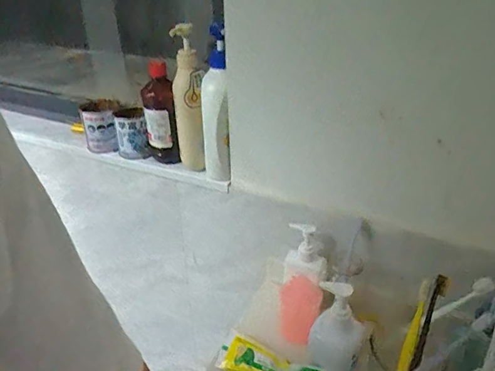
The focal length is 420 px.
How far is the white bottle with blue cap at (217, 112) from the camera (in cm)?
66.7
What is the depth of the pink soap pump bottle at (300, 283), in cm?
66.8
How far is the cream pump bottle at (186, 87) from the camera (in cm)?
68.6
